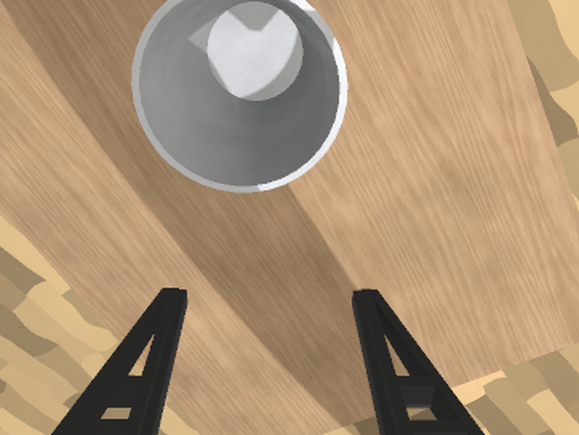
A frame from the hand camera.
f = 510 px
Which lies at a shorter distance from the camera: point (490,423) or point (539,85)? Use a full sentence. In this photo, of point (490,423) and point (539,85), the one closer to the camera is point (539,85).
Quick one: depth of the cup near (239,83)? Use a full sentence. The camera depth at the cup near (239,83) is 29.2 cm.
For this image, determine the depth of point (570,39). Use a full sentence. The distance between the lens and point (570,39) is 28.7 cm.
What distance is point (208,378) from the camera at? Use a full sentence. The photo places point (208,378) at a depth of 40.0 cm.
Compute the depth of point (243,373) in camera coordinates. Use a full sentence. The depth of point (243,373) is 39.8 cm.
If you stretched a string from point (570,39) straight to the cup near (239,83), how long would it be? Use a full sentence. The distance separating point (570,39) and the cup near (239,83) is roughly 18.5 cm.
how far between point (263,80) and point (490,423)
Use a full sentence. Point (263,80) and point (490,423) sit about 33.2 cm from each other.
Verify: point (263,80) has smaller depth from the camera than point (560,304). yes
